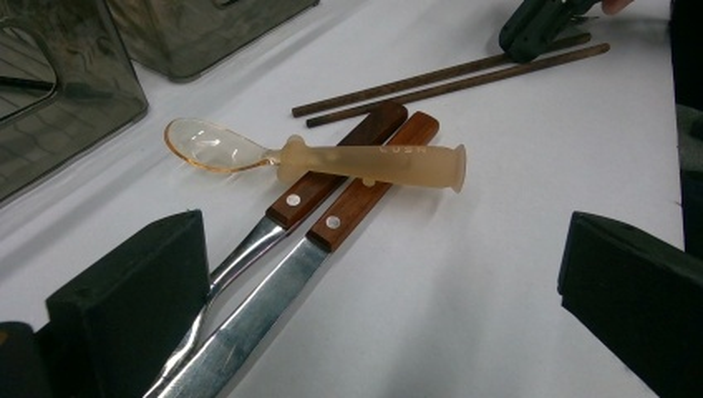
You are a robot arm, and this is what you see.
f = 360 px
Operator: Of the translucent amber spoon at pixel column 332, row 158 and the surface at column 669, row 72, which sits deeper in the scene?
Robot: the surface at column 669, row 72
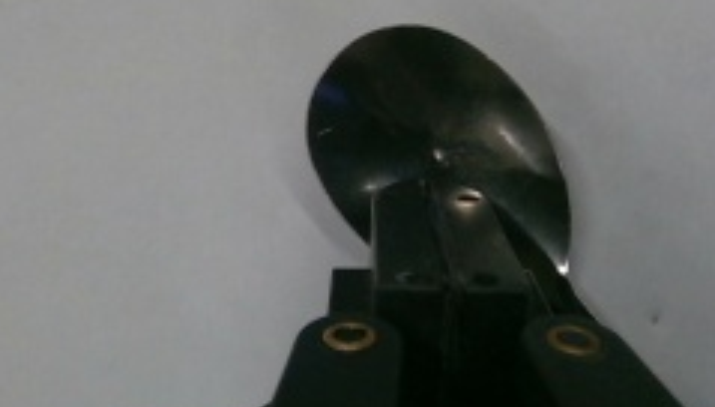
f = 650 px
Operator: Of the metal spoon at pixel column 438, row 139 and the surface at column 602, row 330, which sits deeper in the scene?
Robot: the metal spoon at pixel column 438, row 139
